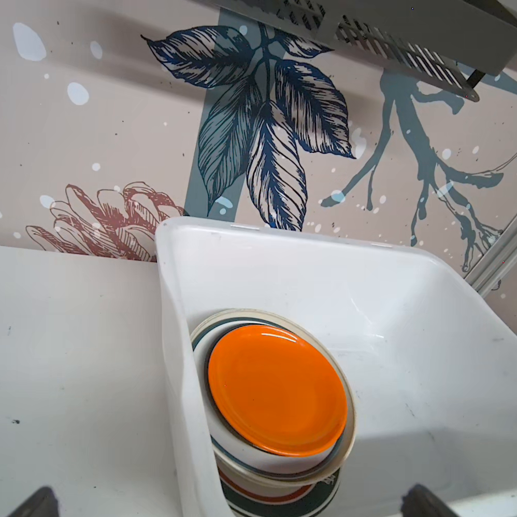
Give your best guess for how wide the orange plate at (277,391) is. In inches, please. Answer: Approximately 5.9 in
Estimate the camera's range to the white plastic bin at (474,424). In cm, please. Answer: Approximately 44.6 cm
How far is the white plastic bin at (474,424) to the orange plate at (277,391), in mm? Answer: Approximately 279 mm
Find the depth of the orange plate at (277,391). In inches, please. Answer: Approximately 14.6 in
